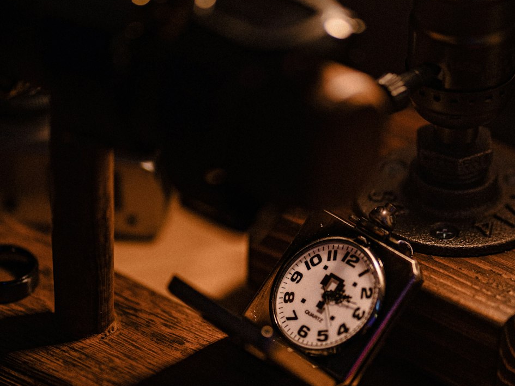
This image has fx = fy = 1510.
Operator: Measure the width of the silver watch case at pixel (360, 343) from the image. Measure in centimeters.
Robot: 4.5 cm
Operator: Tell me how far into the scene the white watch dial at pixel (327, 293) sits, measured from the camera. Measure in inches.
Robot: 17.2 in
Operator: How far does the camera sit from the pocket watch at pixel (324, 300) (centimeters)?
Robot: 43.6 cm
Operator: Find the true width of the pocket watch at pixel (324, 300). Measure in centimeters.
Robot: 4.2 cm
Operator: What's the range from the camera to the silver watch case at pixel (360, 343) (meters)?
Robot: 0.425 m
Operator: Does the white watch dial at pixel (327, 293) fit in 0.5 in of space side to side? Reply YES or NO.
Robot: NO
